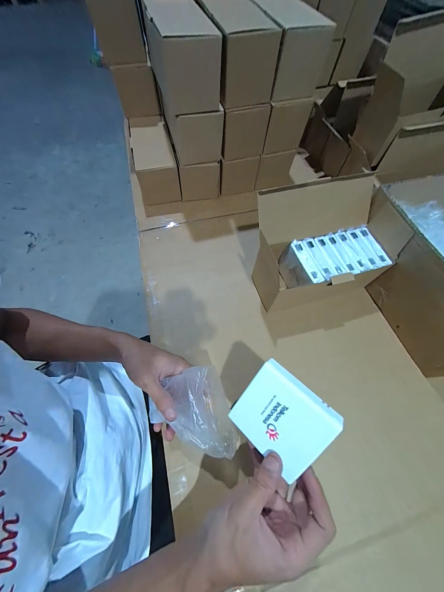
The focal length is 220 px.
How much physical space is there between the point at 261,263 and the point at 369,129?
1.235ft

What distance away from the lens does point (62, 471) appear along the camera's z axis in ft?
0.916

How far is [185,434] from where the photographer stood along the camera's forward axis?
287mm

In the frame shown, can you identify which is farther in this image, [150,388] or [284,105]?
[284,105]

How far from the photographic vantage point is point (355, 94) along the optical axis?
19.41 inches

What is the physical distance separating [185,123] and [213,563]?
23.75 inches

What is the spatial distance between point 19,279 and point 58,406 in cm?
144.0

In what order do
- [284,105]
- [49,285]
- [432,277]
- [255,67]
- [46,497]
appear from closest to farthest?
[46,497], [432,277], [255,67], [284,105], [49,285]

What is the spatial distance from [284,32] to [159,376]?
1.846ft

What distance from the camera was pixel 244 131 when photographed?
43.6 centimetres

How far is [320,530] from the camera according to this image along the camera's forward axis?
205 mm

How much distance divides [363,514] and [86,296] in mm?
1409

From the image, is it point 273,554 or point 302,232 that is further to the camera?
point 302,232

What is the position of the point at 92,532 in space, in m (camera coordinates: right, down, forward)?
(-0.177, 0.319, 0.304)

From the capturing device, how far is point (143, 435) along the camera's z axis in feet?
1.335

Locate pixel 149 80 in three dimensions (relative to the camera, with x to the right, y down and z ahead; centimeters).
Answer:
(-19.5, -57.6, 54.7)

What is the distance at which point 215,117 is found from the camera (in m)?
0.393

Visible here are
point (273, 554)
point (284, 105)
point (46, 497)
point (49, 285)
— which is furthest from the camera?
point (49, 285)

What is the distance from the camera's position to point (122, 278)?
51.62 inches

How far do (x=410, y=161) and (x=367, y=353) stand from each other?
458 mm

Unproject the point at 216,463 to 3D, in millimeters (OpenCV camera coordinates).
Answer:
(-9, 240, 324)

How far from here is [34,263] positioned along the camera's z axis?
4.463ft

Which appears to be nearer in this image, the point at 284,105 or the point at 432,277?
the point at 432,277
